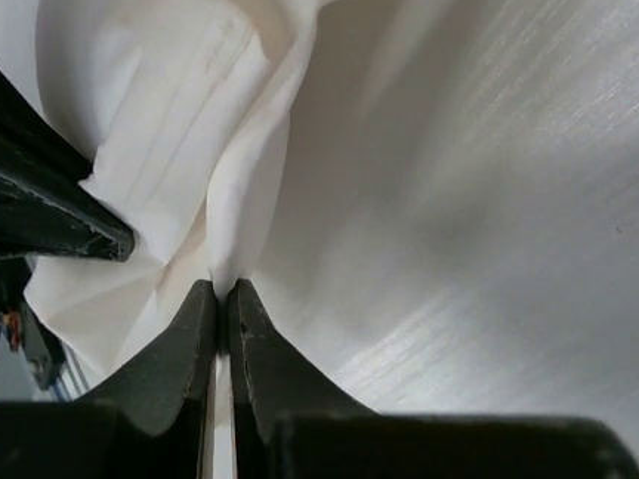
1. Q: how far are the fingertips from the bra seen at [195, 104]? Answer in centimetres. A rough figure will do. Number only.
5
